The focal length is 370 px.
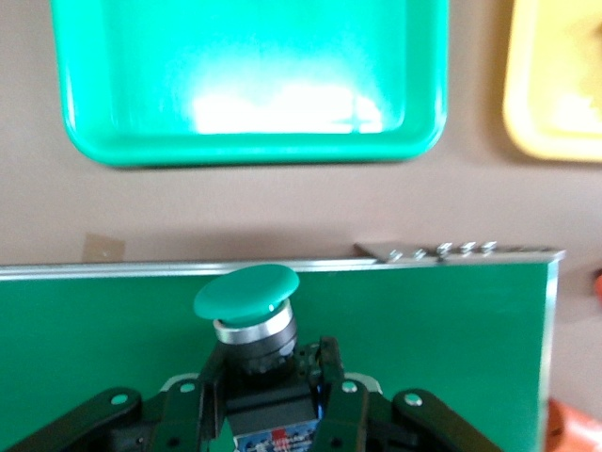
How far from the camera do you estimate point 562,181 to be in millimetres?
287

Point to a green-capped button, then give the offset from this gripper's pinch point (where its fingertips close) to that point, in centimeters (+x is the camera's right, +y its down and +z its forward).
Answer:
(247,294), offset (-1.0, -3.5, -2.9)

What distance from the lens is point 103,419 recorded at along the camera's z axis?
99mm

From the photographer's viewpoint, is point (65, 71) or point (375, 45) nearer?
point (65, 71)

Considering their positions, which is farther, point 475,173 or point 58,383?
point 475,173

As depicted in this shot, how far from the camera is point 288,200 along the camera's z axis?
0.895 feet

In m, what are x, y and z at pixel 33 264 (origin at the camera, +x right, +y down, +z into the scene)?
(-0.198, 0.027, 0.264)

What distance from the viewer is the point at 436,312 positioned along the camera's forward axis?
0.218m

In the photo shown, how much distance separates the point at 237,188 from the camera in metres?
0.269

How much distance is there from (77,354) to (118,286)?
1.83 inches

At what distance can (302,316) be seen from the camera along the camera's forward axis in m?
0.211

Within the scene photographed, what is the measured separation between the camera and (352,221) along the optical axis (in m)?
0.278

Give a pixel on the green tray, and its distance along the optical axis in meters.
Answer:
[254, 67], 0.258 meters

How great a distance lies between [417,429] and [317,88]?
0.227 meters

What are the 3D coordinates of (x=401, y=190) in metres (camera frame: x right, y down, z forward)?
(0.075, -0.028, 0.278)

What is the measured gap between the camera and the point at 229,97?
259 millimetres

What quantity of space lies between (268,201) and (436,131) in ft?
0.424

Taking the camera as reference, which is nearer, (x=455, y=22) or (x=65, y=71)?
(x=65, y=71)

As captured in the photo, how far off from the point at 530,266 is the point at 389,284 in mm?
88
